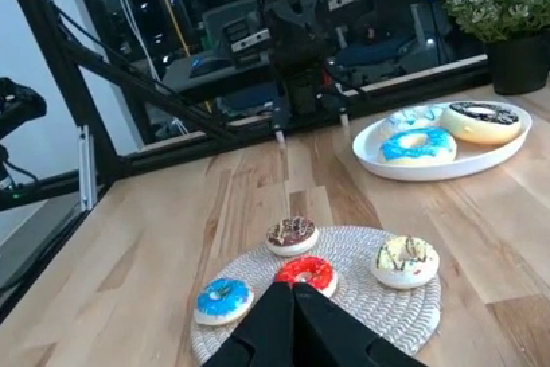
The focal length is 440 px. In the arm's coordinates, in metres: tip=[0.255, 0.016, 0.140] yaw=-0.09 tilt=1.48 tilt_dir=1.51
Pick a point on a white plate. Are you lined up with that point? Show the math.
White plate: pixel (478, 156)
Spot straight below the gripper: below the picture
Offset right in the picture ≈ 0.182 m
Offset up in the picture ≈ 0.329 m
Picture right, in the arm's axes = (cos(yaw), sin(yaw)) = (cos(-0.09), sin(-0.09)) = (0.996, -0.090)
Picture up, in the arm's axes = (-sin(yaw), cos(yaw)) = (0.090, 0.996)
Move = offset right × picture right + offset up × picture up = 0.182 × (0.996, -0.090) + 0.329 × (0.090, 0.996) = (0.211, 0.311) m
Target = tip + move = (0.255, 0.016) + (0.211, 0.311) = (0.466, 0.327) m
Length of the move = √(0.211² + 0.311²) = 0.376 m
Lined up (within 0.02 m)? 0.376 ≥ 0.02, so no
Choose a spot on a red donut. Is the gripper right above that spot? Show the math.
Red donut: pixel (307, 269)
Spot straight below the gripper: below the picture
Offset right in the picture ≈ -0.005 m
Offset up in the picture ≈ 0.198 m
Picture right, in the arm's axes = (cos(yaw), sin(yaw)) = (cos(-0.09), sin(-0.09)) = (0.996, -0.090)
Picture up, in the arm's axes = (-sin(yaw), cos(yaw)) = (0.090, 0.996)
Move = offset right × picture right + offset up × picture up = -0.005 × (0.996, -0.090) + 0.198 × (0.090, 0.996) = (0.013, 0.198) m
Target = tip + move = (0.255, 0.016) + (0.013, 0.198) = (0.268, 0.214) m
Length of the move = √(0.013² + 0.198²) = 0.198 m
Lined up (within 0.02 m)? 0.198 ≥ 0.02, so no
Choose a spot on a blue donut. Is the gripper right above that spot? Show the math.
Blue donut: pixel (439, 137)
Spot straight below the gripper: below the picture
Offset right in the picture ≈ 0.160 m
Offset up in the picture ≈ 0.371 m
Picture right, in the arm's axes = (cos(yaw), sin(yaw)) = (cos(-0.09), sin(-0.09)) = (0.996, -0.090)
Picture up, in the arm's axes = (-sin(yaw), cos(yaw)) = (0.090, 0.996)
Move = offset right × picture right + offset up × picture up = 0.160 × (0.996, -0.090) + 0.371 × (0.090, 0.996) = (0.193, 0.355) m
Target = tip + move = (0.255, 0.016) + (0.193, 0.355) = (0.448, 0.371) m
Length of the move = √(0.193² + 0.355²) = 0.404 m
Lined up (within 0.02 m)? 0.404 ≥ 0.02, so no
